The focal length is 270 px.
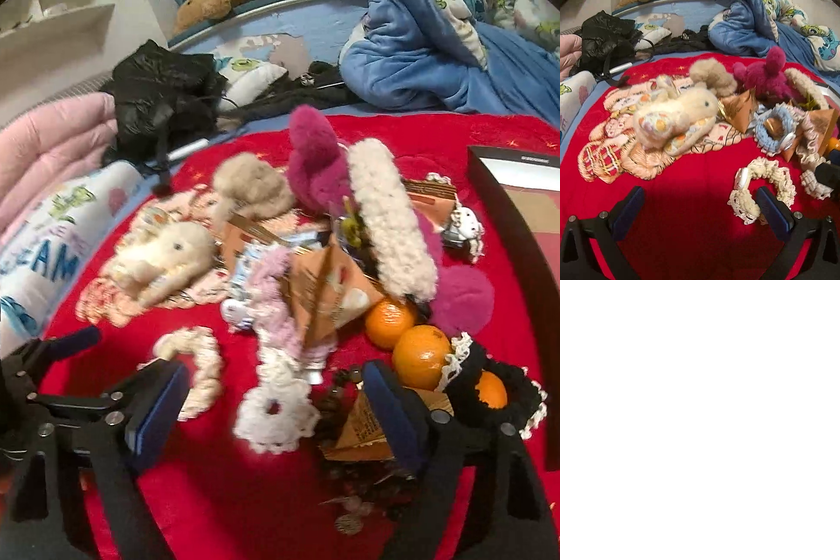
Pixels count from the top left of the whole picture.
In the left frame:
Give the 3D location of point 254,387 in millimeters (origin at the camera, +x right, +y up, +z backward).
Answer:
(-16, -66, -154)

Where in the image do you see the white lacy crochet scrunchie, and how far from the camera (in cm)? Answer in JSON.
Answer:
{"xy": [274, 418], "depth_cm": 11.5}

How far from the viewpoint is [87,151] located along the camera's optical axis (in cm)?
70.0

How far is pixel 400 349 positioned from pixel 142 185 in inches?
28.37

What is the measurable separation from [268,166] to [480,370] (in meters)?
0.27

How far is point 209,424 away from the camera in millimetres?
143

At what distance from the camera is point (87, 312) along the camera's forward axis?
26.5cm

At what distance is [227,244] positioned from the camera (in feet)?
0.69

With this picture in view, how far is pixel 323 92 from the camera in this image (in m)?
0.68

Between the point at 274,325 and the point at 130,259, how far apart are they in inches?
6.51

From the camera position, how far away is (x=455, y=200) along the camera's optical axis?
14.9 centimetres

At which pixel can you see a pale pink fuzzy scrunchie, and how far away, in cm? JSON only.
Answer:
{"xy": [273, 297], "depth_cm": 13.5}

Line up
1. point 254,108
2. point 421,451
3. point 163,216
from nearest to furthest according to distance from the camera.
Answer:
point 421,451 < point 163,216 < point 254,108

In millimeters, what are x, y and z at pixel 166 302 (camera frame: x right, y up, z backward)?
(-108, -20, -236)

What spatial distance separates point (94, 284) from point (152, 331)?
18.2 cm

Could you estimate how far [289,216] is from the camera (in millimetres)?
283

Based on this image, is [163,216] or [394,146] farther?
[394,146]

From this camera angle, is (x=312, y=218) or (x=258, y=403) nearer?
(x=258, y=403)

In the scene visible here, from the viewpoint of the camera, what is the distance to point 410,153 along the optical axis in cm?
32.1
